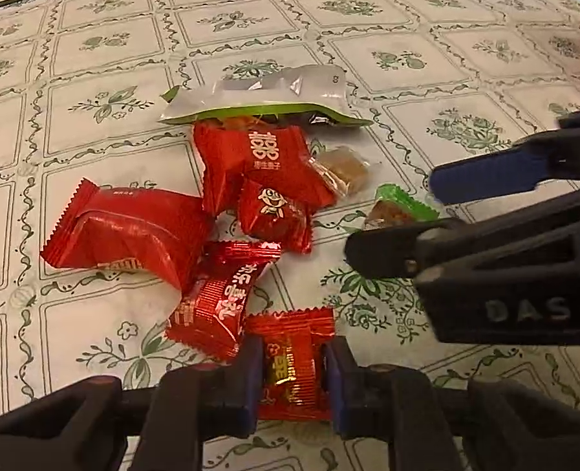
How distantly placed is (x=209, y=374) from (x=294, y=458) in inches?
2.57

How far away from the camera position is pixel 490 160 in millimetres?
175

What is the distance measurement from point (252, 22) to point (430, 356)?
28.2cm

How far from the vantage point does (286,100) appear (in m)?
0.253

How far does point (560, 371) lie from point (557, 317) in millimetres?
99

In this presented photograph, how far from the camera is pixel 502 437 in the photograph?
0.071 m

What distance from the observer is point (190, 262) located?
184 millimetres

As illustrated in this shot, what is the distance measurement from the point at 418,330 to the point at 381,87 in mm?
175

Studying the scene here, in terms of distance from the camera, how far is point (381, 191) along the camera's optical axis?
0.714 feet

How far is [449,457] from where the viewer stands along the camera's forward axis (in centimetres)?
6.6

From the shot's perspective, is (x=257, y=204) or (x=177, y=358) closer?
(x=177, y=358)

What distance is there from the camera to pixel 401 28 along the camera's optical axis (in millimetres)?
356

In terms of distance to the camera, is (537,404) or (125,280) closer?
(537,404)

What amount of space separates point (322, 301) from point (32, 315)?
122 millimetres

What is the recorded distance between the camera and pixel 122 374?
0.168 m

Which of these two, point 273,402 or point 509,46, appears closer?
point 273,402

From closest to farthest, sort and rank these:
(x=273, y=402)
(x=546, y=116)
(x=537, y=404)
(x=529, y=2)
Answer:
(x=537, y=404) < (x=273, y=402) < (x=546, y=116) < (x=529, y=2)

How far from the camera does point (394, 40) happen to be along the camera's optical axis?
1.127 ft

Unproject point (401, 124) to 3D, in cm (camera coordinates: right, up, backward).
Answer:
(6.5, 6.5, -27.3)

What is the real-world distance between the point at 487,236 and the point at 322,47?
0.250 m

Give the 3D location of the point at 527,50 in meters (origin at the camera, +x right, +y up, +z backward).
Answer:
(0.202, 0.157, -0.356)

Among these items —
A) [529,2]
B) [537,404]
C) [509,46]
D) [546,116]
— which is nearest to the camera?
[537,404]

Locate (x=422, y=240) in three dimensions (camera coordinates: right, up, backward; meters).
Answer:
(0.040, -0.001, -0.144)
